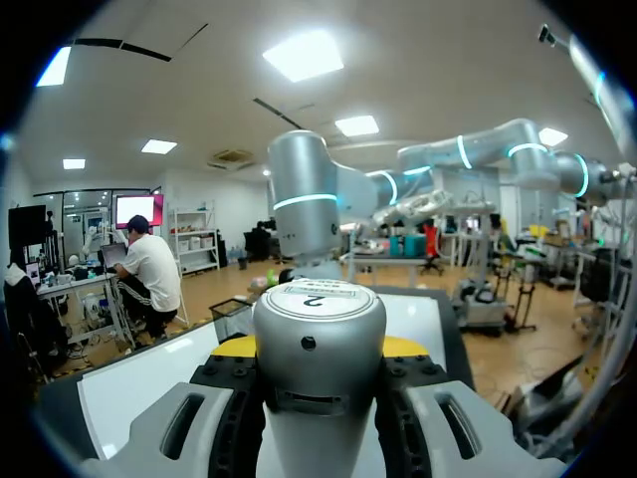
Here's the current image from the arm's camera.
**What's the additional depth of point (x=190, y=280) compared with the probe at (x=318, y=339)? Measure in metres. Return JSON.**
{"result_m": 3.61}

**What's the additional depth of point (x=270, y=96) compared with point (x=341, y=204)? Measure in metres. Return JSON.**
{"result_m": 1.68}

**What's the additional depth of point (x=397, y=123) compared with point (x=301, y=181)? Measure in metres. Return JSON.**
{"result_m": 2.57}

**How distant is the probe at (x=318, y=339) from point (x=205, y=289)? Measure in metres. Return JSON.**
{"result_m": 3.80}

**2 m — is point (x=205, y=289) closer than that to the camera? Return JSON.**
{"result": false}

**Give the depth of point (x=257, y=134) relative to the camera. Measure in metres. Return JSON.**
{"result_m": 3.14}

